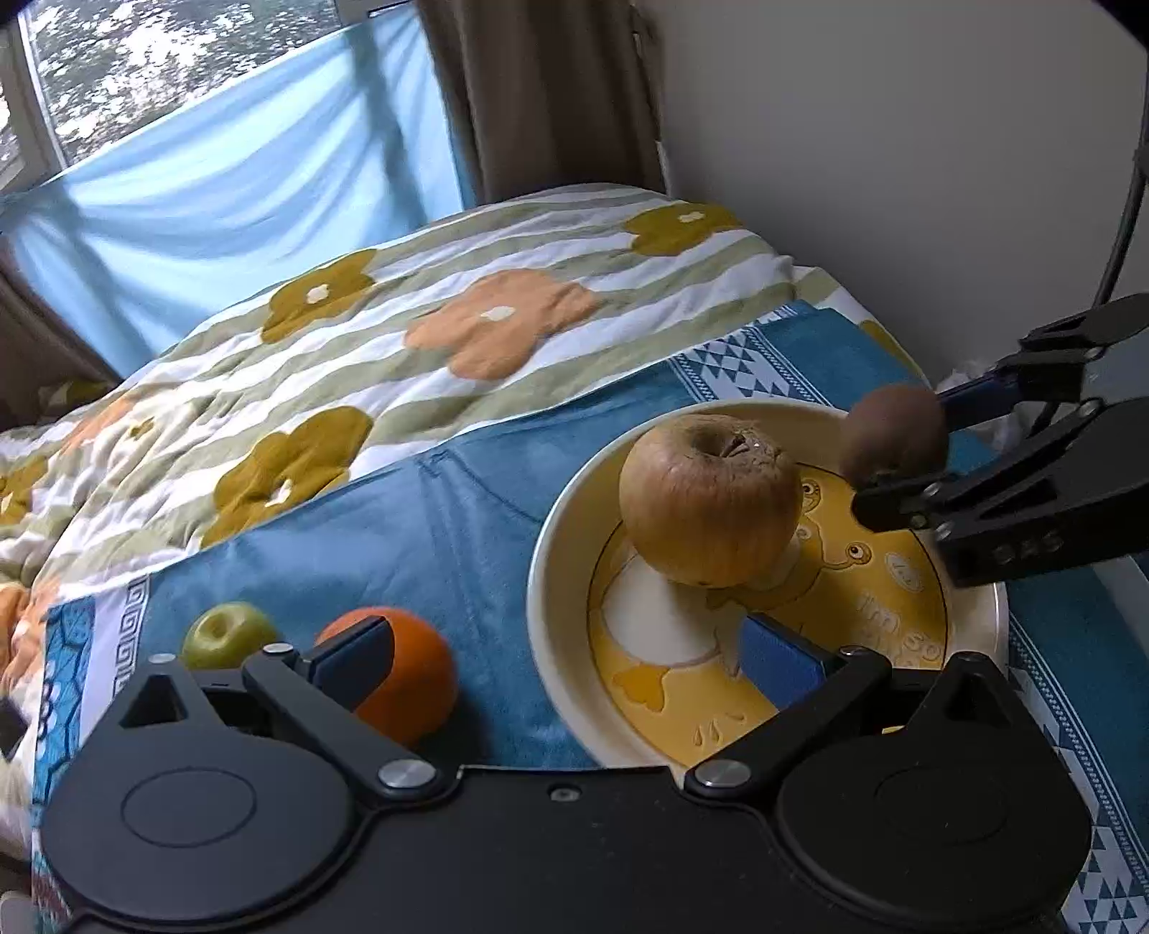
Question: Which side of the green apple near <229, 634>, right or left in the image, would need padding to protect it from a sideways knock against the wrinkled brownish apple near <708, 494>? Answer in JSON.
Answer: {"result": "right"}

Question: To put the green apple near <229, 634> on the opposite side of the wrinkled brownish apple near <708, 494> in the camera's view, should it be moved right or left? Answer in JSON.
Answer: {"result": "right"}

Question: I want a half-size crop that includes the part of the blue cloth near <324, 154>. Which half do I discard, right or left? Answer in JSON.
Answer: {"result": "right"}

Question: If the robot was trying to centre the blue cloth near <324, 154>, did its aim overshoot to the left? Answer in JSON.
Answer: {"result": "no"}

